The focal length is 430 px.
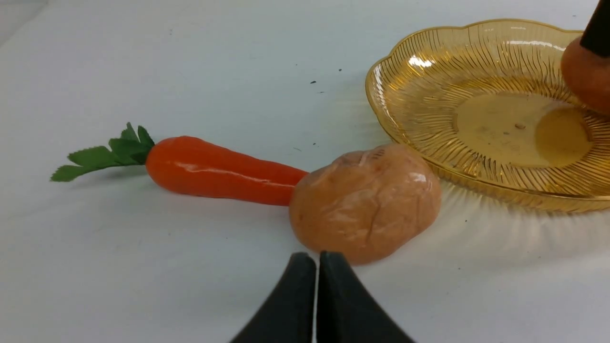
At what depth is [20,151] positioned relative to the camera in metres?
0.36

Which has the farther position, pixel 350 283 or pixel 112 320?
pixel 112 320

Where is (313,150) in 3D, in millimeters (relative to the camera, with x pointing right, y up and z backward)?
(6, 21, -346)

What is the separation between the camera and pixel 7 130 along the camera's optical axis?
38.4cm

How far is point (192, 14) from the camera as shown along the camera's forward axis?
0.57 m

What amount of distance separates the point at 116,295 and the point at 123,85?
0.25m

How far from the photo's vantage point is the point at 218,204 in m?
0.31

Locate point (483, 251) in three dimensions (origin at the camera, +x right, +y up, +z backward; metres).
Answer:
(0.109, -0.046, -0.265)

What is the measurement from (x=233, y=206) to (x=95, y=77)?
0.25m

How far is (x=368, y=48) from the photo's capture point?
47.5 cm

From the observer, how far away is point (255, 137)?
14.23 inches

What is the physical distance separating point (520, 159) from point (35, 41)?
551mm

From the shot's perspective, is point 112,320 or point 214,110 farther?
point 214,110

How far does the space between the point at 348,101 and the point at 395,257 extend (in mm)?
180

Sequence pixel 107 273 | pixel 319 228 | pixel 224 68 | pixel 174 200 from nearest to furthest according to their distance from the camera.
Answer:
pixel 319 228, pixel 107 273, pixel 174 200, pixel 224 68

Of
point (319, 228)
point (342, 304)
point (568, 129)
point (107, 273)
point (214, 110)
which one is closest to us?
point (342, 304)

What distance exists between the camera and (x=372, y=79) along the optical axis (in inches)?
13.55

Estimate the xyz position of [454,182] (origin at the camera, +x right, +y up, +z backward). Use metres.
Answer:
(0.095, -0.003, -0.278)

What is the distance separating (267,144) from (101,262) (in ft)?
0.49

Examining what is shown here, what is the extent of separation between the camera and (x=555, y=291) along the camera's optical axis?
0.798 feet

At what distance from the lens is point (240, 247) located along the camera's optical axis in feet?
0.90

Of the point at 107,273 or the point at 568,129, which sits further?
the point at 568,129

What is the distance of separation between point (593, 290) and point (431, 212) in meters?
0.10
